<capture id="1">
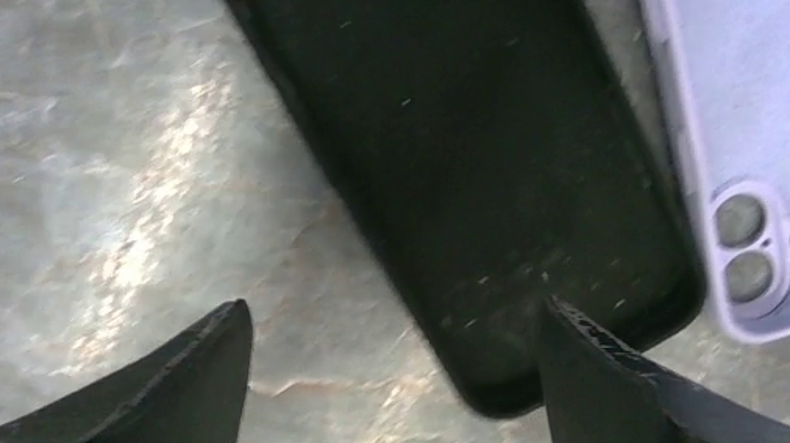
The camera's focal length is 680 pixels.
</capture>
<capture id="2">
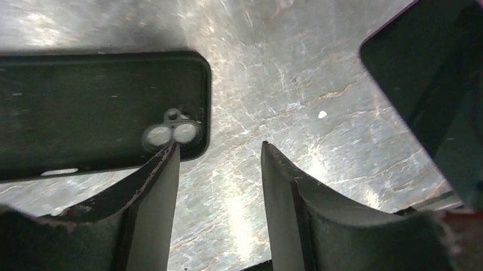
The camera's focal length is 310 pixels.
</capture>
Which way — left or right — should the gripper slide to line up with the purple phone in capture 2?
right
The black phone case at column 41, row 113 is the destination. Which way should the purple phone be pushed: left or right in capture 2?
left
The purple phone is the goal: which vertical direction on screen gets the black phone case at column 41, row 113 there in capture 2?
up
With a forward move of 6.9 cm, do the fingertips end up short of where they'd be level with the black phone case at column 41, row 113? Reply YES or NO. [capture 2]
NO
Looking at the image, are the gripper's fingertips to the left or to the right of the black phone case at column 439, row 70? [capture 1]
left
